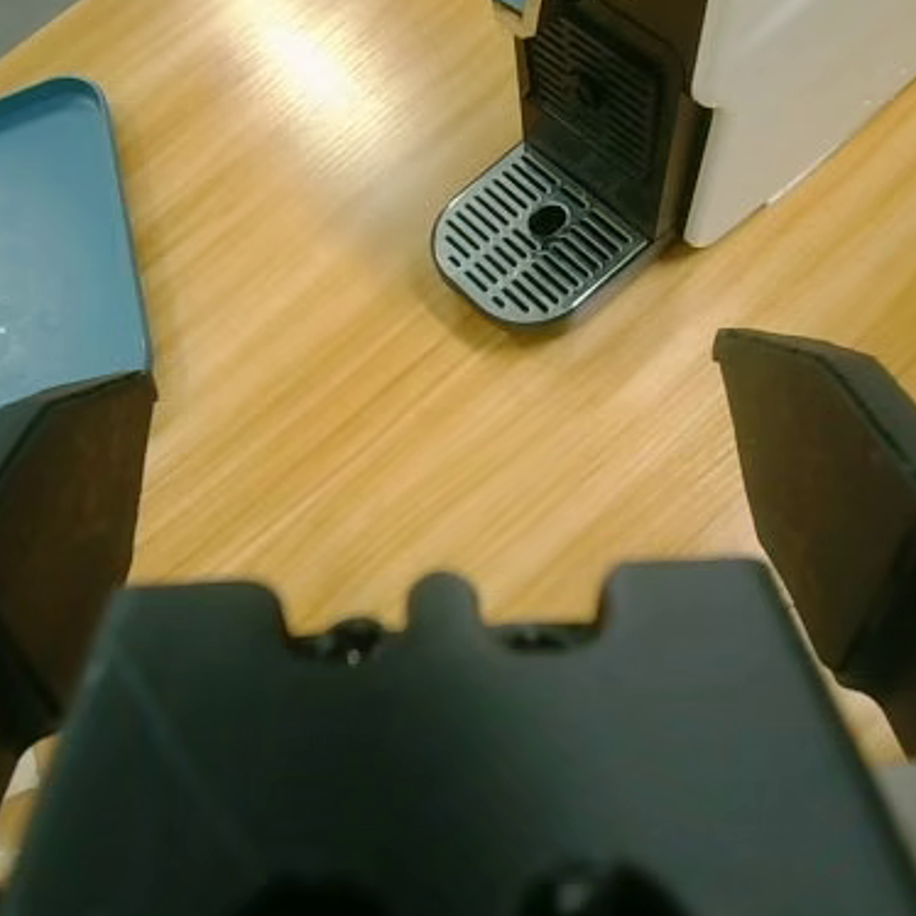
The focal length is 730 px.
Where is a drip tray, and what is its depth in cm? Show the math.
Position in the image: (530, 246)
Opposite edges: (473, 301), (584, 190)
Apparent span = √((584 - 473)² + (301 - 190)²) = 157 px
Real span ≈ 7.4 cm
Distance = focal length × real span / apparent span = 730 × 7.4 / 157 = 34.4 cm
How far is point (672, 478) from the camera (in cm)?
30.8
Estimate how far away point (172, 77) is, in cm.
44.2
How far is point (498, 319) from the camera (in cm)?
32.3
